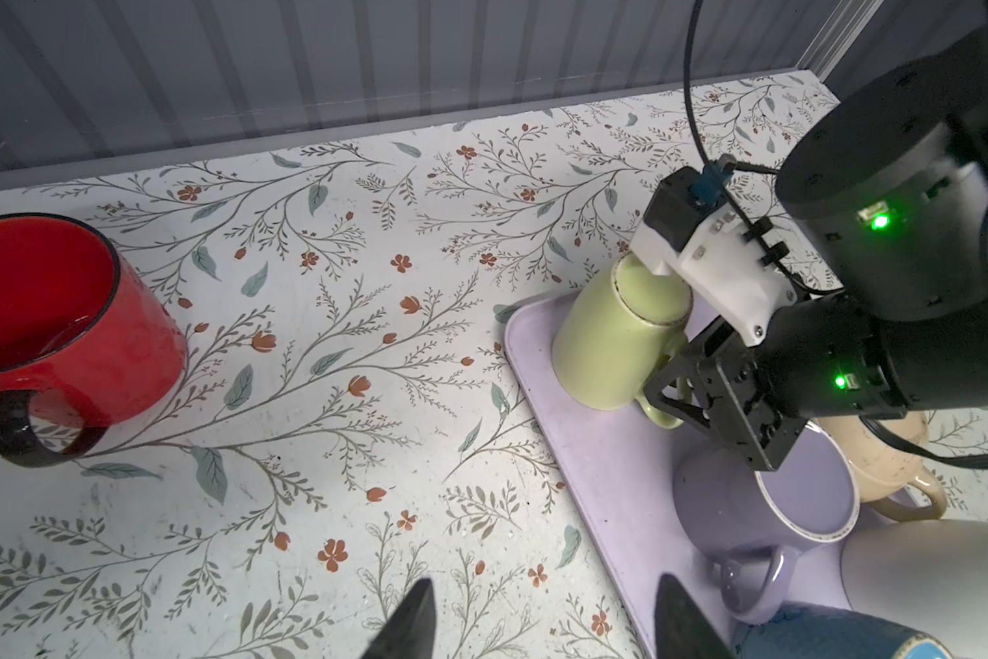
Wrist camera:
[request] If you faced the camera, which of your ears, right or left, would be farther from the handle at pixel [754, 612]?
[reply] Right
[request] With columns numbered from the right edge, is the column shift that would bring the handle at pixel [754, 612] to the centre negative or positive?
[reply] Positive
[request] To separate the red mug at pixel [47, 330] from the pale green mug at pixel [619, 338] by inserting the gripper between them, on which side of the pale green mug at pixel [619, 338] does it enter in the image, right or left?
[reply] Left
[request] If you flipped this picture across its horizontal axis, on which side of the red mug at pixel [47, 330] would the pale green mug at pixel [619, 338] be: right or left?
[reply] Right
